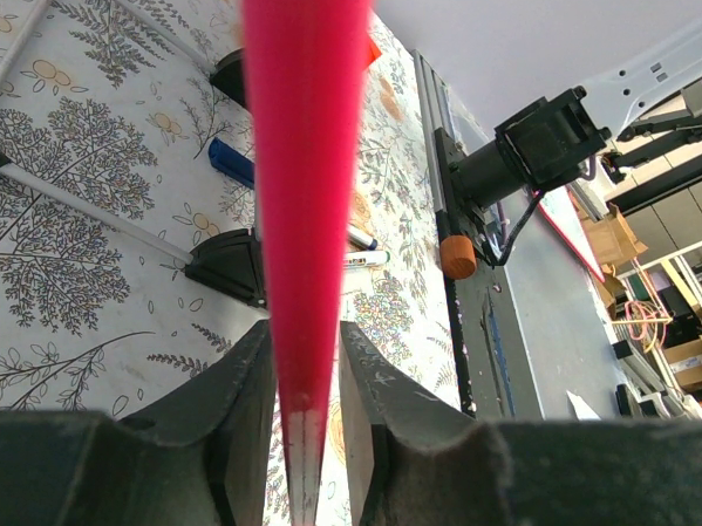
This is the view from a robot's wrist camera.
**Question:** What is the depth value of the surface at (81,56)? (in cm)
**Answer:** approximately 23.6 cm

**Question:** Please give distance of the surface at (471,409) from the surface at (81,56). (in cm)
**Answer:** approximately 33.7 cm

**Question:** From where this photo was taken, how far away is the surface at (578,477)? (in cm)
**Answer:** approximately 3.2 cm

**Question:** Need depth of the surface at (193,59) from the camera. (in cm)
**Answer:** approximately 31.0 cm

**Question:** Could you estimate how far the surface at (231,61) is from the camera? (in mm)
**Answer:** approximately 308 mm

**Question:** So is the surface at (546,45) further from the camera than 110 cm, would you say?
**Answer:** no

